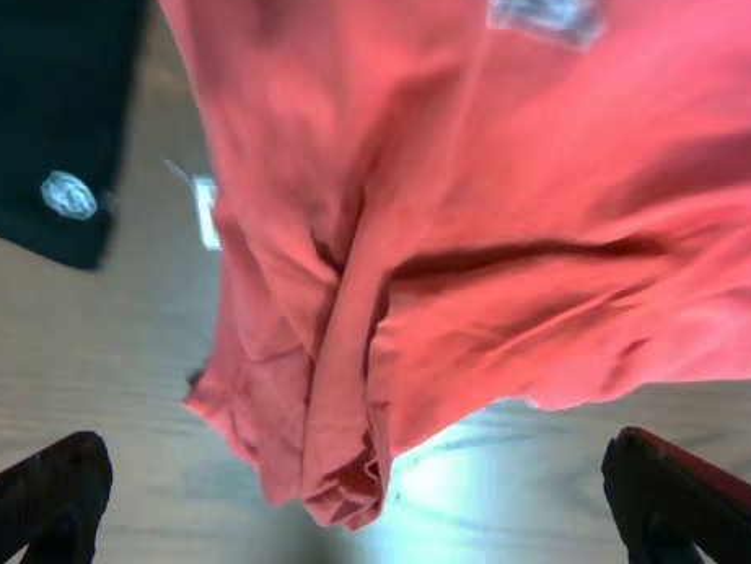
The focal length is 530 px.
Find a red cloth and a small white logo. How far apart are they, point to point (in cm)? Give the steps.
Red cloth: at (541, 222), depth ≈ 22.7 cm
Small white logo: at (67, 194), depth ≈ 23.5 cm
Gap across the image ≈ 20.9 cm
Depth gap = 23.5 - 22.7 = 0.8 cm
Straight-line distance = sqrt(gap across the image^2 + depth gap^2) = sqrt(20.9^2 + 0.8^2) = 20.9 cm
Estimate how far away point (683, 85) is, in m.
0.21
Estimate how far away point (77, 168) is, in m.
0.23
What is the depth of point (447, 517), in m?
0.32
